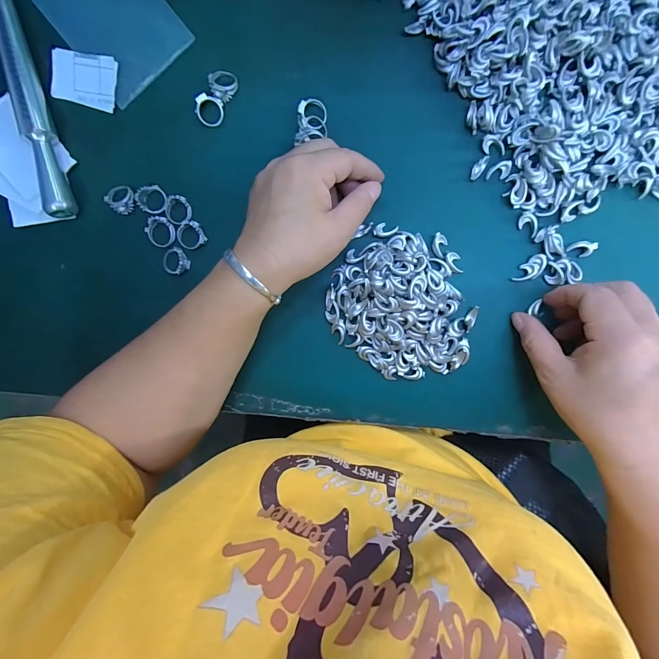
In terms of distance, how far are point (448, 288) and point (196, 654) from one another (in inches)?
10.03

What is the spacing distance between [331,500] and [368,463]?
0.134ft

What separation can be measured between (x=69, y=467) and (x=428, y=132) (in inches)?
12.99

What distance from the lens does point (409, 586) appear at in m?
0.153

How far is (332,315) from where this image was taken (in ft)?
0.926

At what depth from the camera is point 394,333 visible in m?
0.268

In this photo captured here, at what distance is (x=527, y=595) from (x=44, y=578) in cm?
20.5

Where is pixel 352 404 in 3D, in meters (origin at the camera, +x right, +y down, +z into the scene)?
(0.020, 0.064, 0.293)

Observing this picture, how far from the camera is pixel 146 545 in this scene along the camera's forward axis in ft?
0.465

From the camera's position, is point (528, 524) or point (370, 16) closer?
point (528, 524)

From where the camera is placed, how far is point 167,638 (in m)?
0.119

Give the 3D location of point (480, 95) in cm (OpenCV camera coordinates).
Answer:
(11.2, -17.5, 25.8)

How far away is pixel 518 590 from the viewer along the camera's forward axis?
0.163m

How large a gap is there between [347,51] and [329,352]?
9.27 inches

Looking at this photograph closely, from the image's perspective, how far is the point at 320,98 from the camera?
0.268 m

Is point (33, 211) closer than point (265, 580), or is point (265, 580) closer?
point (265, 580)

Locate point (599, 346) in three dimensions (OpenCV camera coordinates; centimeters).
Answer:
(16.7, 1.1, 21.4)

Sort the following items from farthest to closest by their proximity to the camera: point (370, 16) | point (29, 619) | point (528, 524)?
1. point (370, 16)
2. point (528, 524)
3. point (29, 619)

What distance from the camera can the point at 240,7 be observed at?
26.4 centimetres

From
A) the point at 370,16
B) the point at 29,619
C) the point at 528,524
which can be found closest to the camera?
the point at 29,619

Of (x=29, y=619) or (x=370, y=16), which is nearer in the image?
(x=29, y=619)

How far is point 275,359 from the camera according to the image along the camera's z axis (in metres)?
0.292

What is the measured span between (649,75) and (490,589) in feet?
1.128
